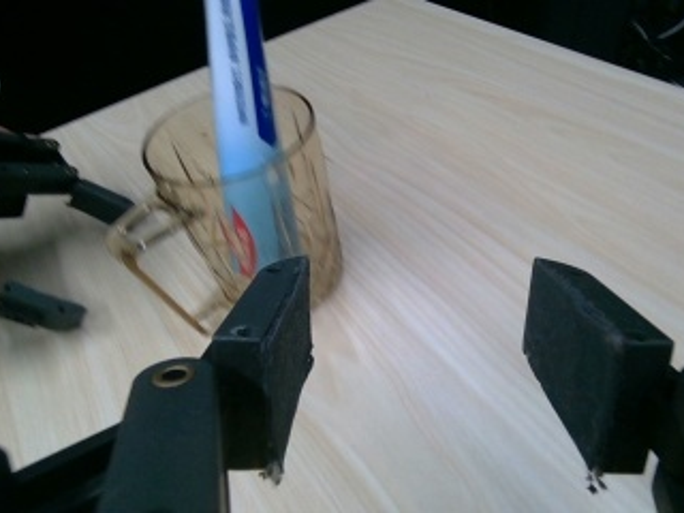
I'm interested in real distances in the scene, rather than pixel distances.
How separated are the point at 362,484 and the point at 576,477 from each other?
89 millimetres

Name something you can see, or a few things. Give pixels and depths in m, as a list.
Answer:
- mug [178, 161]: 0.230 m
- tube [236, 95]: 0.189 m

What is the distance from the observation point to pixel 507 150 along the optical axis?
33.0cm

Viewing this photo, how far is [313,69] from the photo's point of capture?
45.6 centimetres

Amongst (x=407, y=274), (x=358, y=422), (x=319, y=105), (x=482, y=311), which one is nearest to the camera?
(x=358, y=422)

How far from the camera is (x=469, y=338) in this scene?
23.6cm

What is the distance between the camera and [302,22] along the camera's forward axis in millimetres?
559

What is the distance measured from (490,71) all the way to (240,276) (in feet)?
1.008

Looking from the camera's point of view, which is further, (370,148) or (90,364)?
(370,148)

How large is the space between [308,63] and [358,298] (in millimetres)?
300

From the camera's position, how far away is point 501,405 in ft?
0.690

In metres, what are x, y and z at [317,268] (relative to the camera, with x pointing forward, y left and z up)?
(0.250, 0.013, -0.006)

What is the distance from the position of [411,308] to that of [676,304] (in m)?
0.138

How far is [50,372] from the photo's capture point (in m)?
0.263

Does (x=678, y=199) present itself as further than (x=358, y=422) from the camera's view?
Yes

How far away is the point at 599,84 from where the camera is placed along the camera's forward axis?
14.60 inches

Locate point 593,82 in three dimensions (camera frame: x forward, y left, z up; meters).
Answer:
(0.374, -0.211, 0.146)

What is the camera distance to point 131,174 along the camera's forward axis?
1.240 feet
